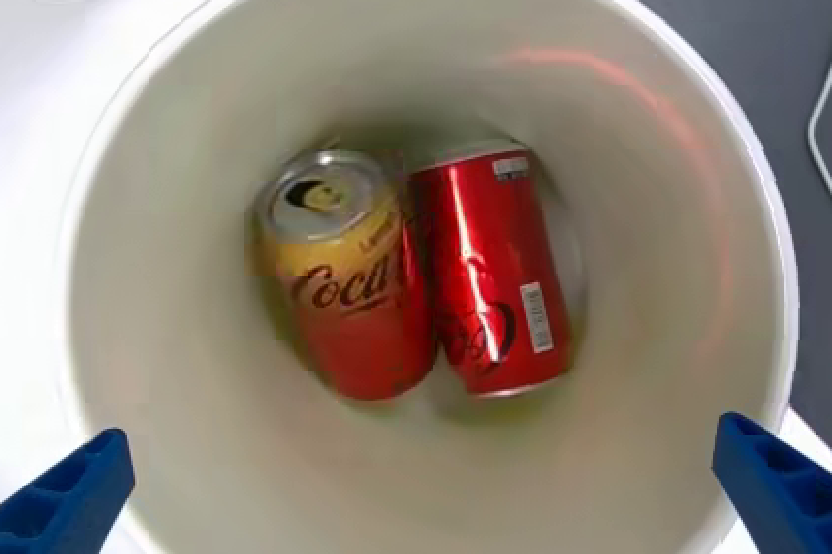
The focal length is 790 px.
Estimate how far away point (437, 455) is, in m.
0.347
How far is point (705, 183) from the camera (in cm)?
24.3
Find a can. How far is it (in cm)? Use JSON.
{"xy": [344, 273], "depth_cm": 31.3}
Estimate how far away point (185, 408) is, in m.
0.275
